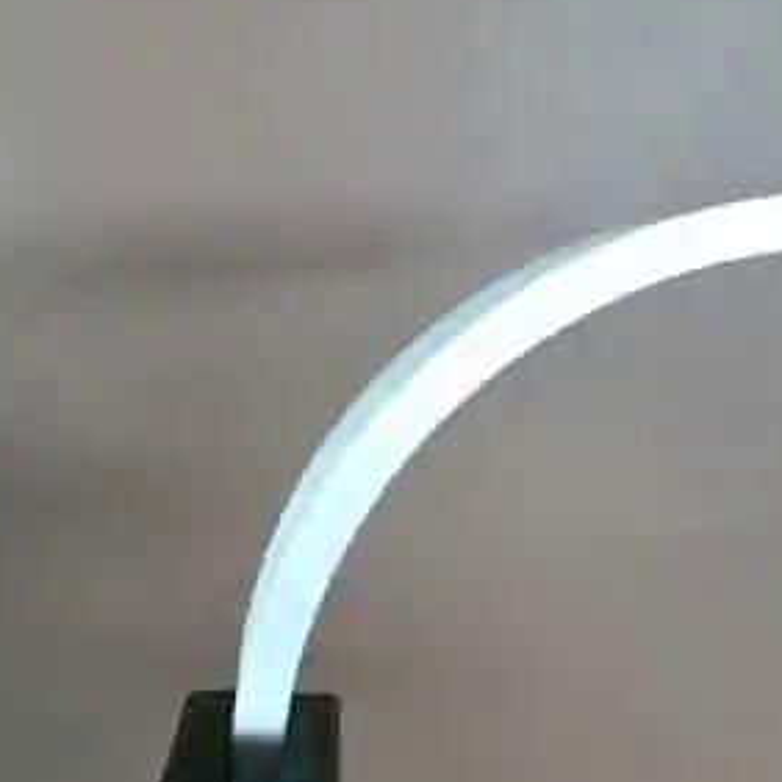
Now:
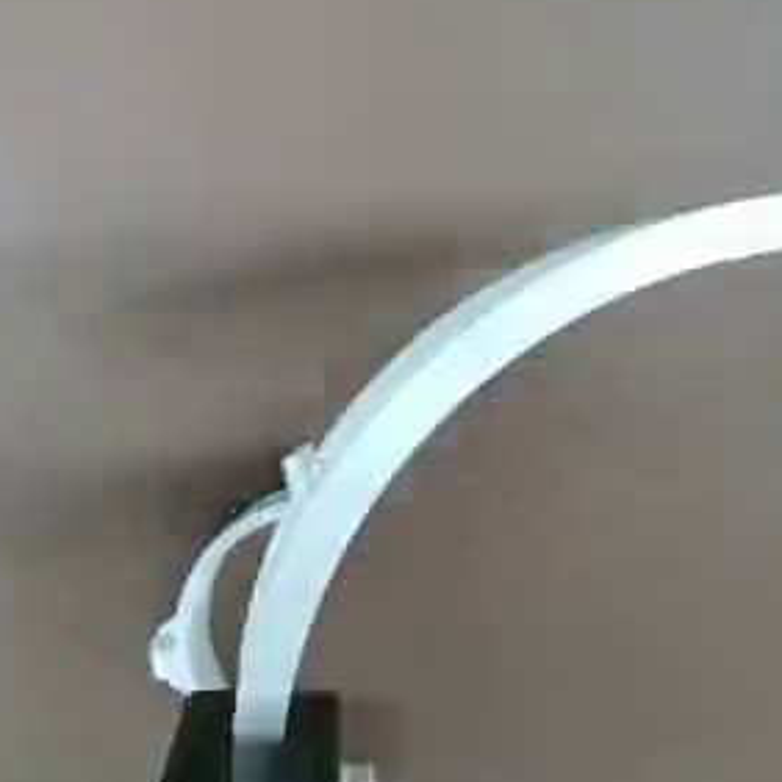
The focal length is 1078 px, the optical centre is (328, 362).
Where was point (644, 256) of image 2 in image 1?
moved
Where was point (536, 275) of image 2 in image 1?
moved
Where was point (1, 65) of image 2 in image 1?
out of view
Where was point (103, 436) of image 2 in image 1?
out of view
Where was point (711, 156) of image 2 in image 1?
out of view
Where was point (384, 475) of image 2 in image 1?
moved
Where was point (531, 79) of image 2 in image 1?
out of view
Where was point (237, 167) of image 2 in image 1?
out of view
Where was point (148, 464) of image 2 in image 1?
out of view
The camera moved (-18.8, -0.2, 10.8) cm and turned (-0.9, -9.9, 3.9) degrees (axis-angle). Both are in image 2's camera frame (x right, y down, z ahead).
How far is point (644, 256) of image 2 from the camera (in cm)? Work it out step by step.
Match in image 1: it moved, so can't triangulate
Depth by eye ≈ 13.5 cm
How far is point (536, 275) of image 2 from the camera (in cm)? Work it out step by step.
Match in image 1: it moved, so can't triangulate
Depth by eye ≈ 14.0 cm
